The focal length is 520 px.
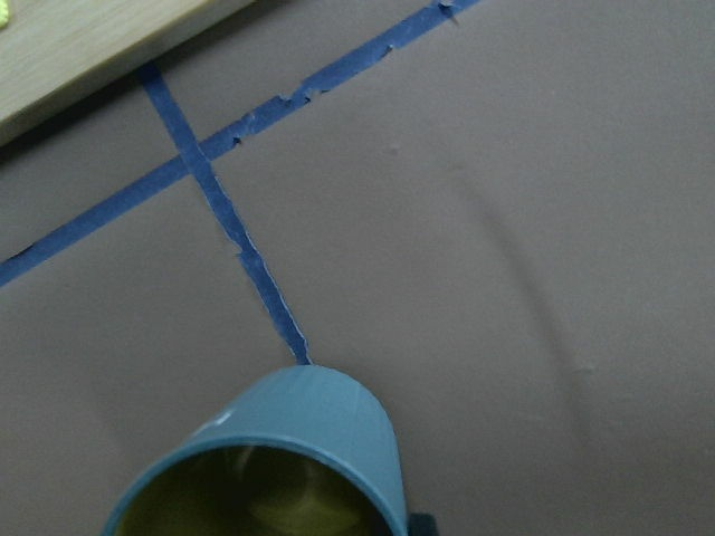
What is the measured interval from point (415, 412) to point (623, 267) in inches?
4.27

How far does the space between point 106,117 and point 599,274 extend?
0.23 meters

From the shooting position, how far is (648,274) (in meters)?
0.22

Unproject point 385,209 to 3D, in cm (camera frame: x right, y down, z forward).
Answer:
(1.2, -2.5, 22.5)

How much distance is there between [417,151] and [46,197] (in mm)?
173

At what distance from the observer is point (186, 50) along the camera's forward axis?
23.0cm

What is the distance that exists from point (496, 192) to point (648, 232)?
0.07 metres

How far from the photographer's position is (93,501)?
24.6 centimetres

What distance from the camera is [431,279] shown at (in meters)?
0.23

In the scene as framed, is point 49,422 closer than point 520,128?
No

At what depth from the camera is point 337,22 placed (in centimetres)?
22.3

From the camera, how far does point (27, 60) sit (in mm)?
221

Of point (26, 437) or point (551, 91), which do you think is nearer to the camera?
point (551, 91)

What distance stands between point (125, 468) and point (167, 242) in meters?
0.11

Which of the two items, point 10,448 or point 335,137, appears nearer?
point 335,137

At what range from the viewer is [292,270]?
23.1cm

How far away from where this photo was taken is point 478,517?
228mm

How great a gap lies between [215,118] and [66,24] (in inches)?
2.83

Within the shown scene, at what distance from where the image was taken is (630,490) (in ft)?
0.73

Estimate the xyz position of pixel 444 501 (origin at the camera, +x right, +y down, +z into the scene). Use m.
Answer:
(0.038, 0.105, 0.230)

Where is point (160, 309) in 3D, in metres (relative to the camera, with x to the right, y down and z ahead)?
(-0.091, 0.020, 0.238)
